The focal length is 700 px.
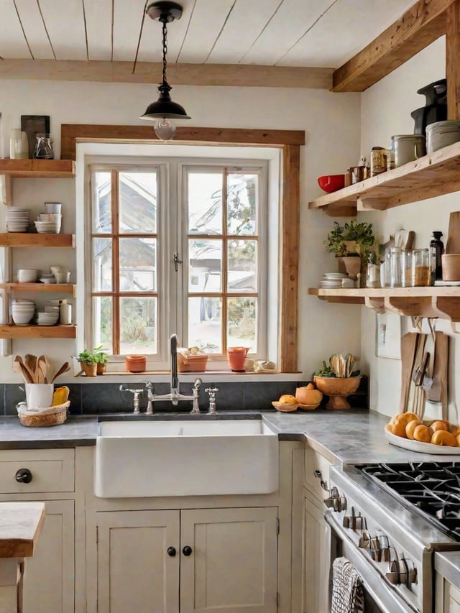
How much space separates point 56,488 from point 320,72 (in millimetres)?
2411

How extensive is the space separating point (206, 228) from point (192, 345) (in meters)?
0.65

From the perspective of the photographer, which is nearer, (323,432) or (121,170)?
(323,432)

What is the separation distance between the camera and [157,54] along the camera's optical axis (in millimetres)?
3381

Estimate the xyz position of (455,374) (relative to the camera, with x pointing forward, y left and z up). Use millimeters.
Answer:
(2752, -883, -267)

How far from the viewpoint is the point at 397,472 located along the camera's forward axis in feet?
7.54

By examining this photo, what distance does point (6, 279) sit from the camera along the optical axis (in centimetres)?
346

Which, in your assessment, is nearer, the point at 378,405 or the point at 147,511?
the point at 147,511

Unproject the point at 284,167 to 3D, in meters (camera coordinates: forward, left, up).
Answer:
(3.69, -0.29, 0.73)

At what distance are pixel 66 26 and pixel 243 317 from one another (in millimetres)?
1745

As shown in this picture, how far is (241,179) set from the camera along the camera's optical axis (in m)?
3.94

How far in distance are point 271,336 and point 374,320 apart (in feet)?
1.92

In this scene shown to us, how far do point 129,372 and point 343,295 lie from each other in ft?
3.93

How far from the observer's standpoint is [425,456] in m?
2.56

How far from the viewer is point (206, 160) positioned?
3.88m

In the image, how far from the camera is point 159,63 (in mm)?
3521

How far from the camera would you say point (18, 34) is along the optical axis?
122 inches

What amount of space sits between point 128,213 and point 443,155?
205 centimetres

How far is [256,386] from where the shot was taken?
3.67 metres

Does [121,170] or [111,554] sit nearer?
[111,554]

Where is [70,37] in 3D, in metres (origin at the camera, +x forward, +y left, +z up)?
(3.14, 0.71, 1.21)
